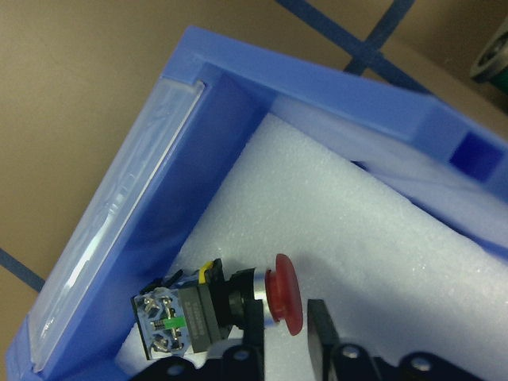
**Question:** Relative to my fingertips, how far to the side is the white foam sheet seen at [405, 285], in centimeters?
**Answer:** 6.7 cm right

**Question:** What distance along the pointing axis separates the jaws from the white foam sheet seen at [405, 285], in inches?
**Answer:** 1.5 in

